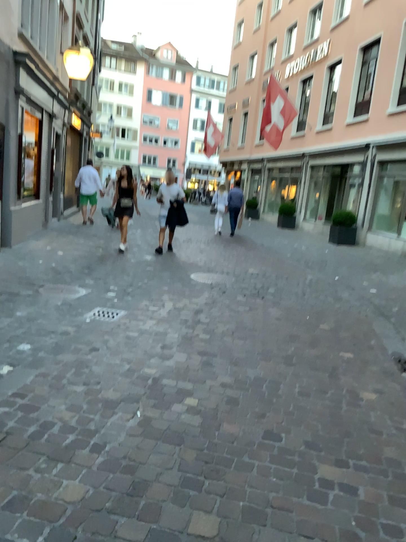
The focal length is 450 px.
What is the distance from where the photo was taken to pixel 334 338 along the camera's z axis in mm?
4129

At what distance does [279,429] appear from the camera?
244 cm

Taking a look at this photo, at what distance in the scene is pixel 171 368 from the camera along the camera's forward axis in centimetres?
312

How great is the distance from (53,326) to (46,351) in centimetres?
57

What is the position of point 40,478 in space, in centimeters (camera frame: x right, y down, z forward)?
(-67, 88, 186)

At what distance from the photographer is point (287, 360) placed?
3.50 meters

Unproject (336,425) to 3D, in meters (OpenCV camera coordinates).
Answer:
(0.76, 0.91, 2.57)

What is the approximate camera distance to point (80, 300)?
457cm

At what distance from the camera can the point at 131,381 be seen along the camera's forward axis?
2.85 meters

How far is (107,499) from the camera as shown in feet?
5.85

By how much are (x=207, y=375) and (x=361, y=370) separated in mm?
1252

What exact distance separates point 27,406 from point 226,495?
1.19 meters

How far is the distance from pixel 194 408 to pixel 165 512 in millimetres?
854

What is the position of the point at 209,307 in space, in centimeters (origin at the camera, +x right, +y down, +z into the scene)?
(8, 44, 478)

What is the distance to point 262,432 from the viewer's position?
94.6 inches

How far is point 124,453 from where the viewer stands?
6.87 ft

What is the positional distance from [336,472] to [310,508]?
1.06 ft
